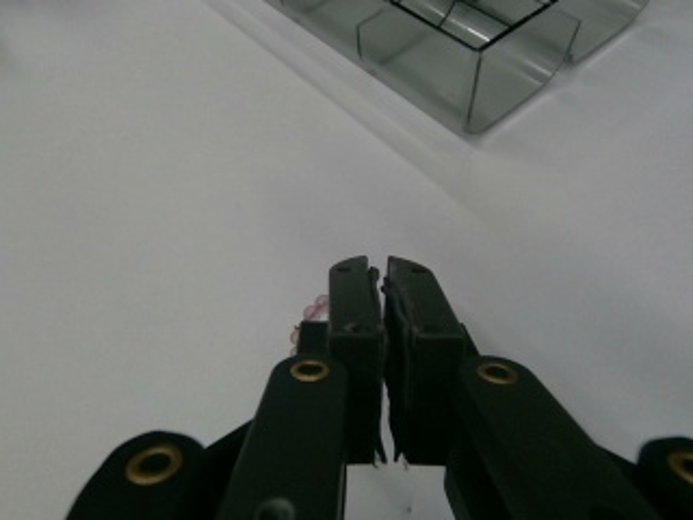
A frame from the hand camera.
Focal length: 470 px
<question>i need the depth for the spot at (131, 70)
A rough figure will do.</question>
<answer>23 centimetres</answer>
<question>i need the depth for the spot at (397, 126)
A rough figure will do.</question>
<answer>20 centimetres</answer>
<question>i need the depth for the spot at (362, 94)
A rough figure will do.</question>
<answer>21 centimetres</answer>
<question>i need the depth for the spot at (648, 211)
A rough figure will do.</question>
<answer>17 centimetres</answer>
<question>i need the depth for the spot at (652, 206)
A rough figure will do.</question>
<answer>17 centimetres</answer>
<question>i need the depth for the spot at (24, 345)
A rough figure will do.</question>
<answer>16 centimetres</answer>
